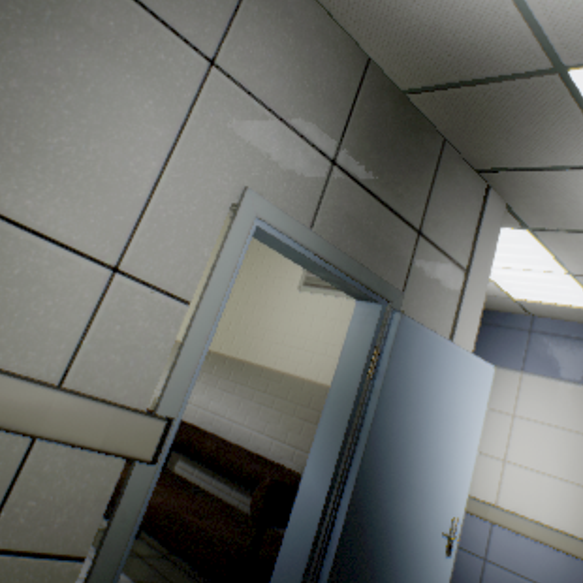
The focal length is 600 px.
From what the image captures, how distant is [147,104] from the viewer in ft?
7.87

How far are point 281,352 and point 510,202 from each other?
2.26 m

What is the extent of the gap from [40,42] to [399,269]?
240cm

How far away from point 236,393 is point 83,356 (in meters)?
3.17

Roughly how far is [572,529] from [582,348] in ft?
5.95

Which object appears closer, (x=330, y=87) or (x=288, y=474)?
(x=330, y=87)

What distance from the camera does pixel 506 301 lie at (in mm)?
7185

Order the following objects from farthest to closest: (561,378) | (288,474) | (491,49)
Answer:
(561,378), (288,474), (491,49)

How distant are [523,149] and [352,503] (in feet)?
7.62

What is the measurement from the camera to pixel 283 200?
2.99m

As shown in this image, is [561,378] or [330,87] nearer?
[330,87]

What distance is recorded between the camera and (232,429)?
17.6ft

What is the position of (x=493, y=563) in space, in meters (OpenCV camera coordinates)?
(2.14, 2.75, 6.88)

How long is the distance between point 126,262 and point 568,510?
5.84m

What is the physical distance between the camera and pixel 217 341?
19.4ft

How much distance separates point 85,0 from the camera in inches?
84.9

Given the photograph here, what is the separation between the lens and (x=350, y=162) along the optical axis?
330 cm

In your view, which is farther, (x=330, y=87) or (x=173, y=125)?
(x=330, y=87)

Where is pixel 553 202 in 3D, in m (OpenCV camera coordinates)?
(1.92, -0.67, 4.27)

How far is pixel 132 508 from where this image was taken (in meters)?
2.60

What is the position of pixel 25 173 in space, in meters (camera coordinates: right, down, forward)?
(-0.94, -0.43, 2.12)

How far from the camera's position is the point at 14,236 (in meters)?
2.14

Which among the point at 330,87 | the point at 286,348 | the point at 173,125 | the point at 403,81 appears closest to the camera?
the point at 173,125
